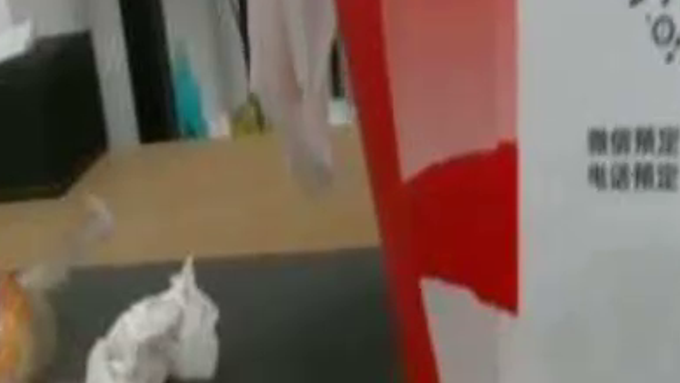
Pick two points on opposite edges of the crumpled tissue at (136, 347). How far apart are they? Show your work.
Real size ≈ 8.5 cm
Edges: (86, 370), (217, 311)
Size in the image = √((217 − 86)² + (370 − 311)²) = 144 px
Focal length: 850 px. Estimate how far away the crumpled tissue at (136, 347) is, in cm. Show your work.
Distance = focal length × real size / size in the image = 850 × 8.5 / 144 = 50.2 cm
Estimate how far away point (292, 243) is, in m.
0.623
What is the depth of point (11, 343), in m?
0.511
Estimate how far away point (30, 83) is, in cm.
79.1
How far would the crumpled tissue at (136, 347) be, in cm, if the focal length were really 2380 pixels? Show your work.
Distance = focal length × real size / size in the image = 2380 × 8.5 / 144 = 140.5 cm
